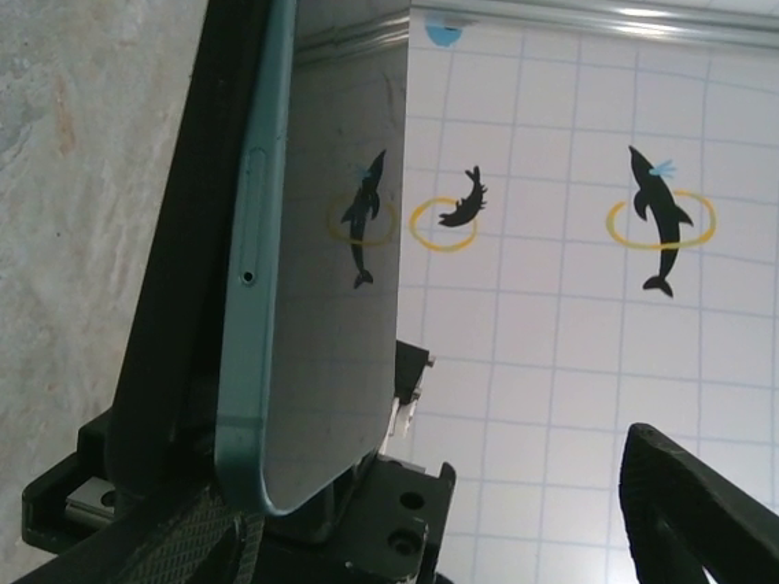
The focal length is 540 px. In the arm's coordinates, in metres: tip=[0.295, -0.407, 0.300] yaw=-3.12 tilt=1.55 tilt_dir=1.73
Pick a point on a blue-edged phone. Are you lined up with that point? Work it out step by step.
Blue-edged phone: pixel (309, 332)
Spot straight below the gripper: (317, 442)
Error right in the picture: about 0.020 m
Error up in the picture: about -0.003 m
Picture right, in the arm's axes = (cos(yaw), sin(yaw)) = (cos(-3.12), sin(-3.12)) = (-1.000, -0.022)
Picture up, in the arm's axes = (-sin(yaw), cos(yaw)) = (0.022, -1.000)
Move = error right * picture right + error up * picture up = 0.020 * (-1.000, -0.022) + (-0.003) * (0.022, -1.000) = (-0.020, 0.003) m
Goal = tip + move = (0.295, -0.407) + (-0.020, 0.003) = (0.275, -0.404) m
Length of the move = sqrt((-0.020)^2 + 0.003^2) = 0.02022 m
Lined up (within 0.02 m)? 0.02022 >= 0.02, so no
